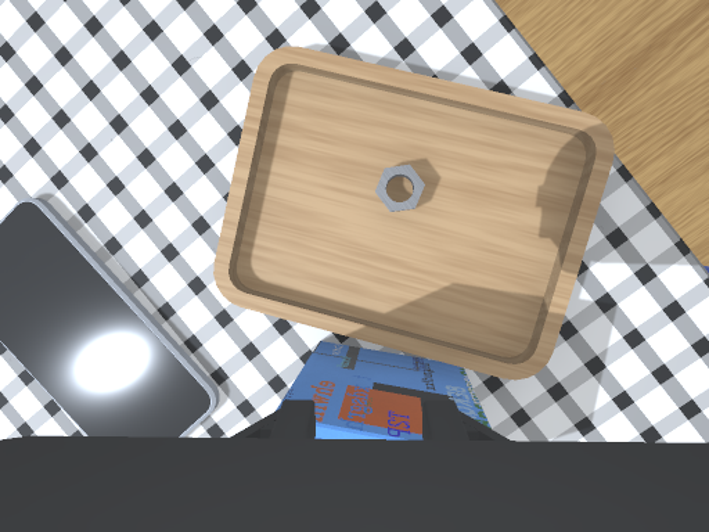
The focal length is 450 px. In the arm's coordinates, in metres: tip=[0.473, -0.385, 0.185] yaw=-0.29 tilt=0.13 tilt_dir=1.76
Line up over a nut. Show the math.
Nut: pixel (403, 173)
Where the gripper would land: (383, 315)
Gap right in the image ≈ 0.009 m
Gap up in the image ≈ 0.065 m
Image right, in the arm's axes = (cos(yaw), sin(yaw)) = (cos(-0.29), sin(-0.29)) = (0.958, -0.286)
Image up, in the arm's axes = (-sin(yaw), cos(yaw)) = (0.286, 0.958)
Move = gap right × image right + gap up × image up = 0.009 × (0.958, -0.286) + 0.065 × (0.286, 0.958) = (0.027, 0.060) m
New position = tip + move = (0.473, -0.385) + (0.027, 0.060) = (0.500, -0.325) m
Distance to move = √(0.027² + 0.060²) = 0.066 m
Lined up before the move (within 0.02 m)? 0.066 ≥ 0.02, so no
